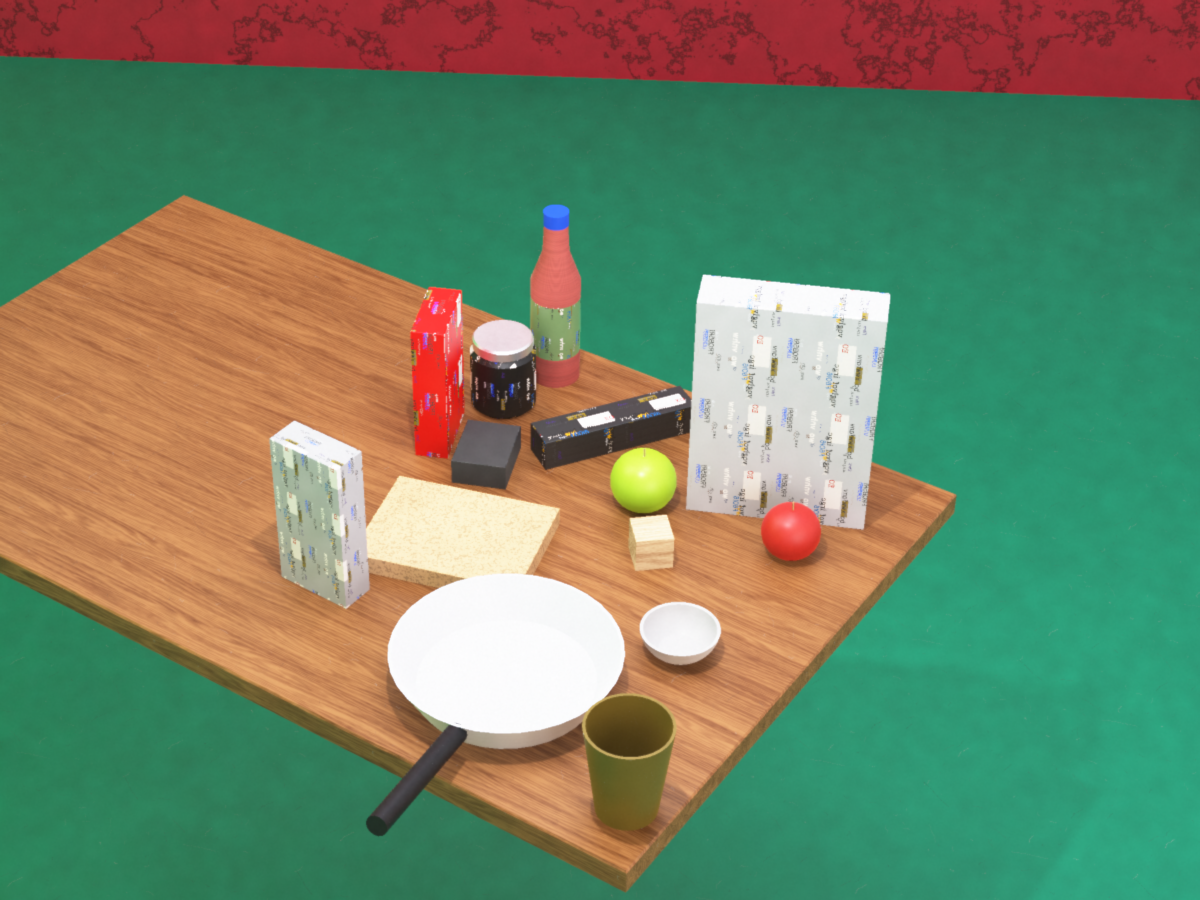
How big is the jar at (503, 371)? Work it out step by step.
Real size ≈ 11.6 cm
Edge pixels: (503, 320), (503, 418)
Size in pixels = 418 − 320 = 98 px
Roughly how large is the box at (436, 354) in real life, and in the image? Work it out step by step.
Real size ≈ 19.7 cm
Edge pixels: (435, 288), (439, 457)
Size in pixels = √((439 − 435)² + (457 − 288)²) = 169 px
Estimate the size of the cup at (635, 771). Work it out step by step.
Real size ≈ 12.8 cm
Edge pixels: (624, 693), (644, 826)
Size in pixels = √((644 − 624)² + (826 − 693)²) = 134 px
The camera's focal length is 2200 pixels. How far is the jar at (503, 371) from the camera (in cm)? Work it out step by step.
Distance from the camera = focal length × real size / size in pixels = 2200 × 11.6 / 98 = 260.4 cm
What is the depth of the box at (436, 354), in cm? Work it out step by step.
Distance from the camera = focal length × real size / size in pixels = 2200 × 19.7 / 169 = 256.4 cm
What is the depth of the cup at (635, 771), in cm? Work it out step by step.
Distance from the camera = focal length × real size / size in pixels = 2200 × 12.8 / 134 = 210.1 cm
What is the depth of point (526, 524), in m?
2.43
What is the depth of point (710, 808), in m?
3.24
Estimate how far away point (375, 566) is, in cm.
238.1
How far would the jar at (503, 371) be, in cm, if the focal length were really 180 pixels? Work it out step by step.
Distance from the camera = focal length × real size / size in pixels = 180 × 11.6 / 98 = 21.3 cm
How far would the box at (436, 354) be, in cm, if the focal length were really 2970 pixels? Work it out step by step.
Distance from the camera = focal length × real size / size in pixels = 2970 × 19.7 / 169 = 346.2 cm
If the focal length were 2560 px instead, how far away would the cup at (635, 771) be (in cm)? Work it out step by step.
Distance from the camera = focal length × real size / size in pixels = 2560 × 12.8 / 134 = 244.5 cm
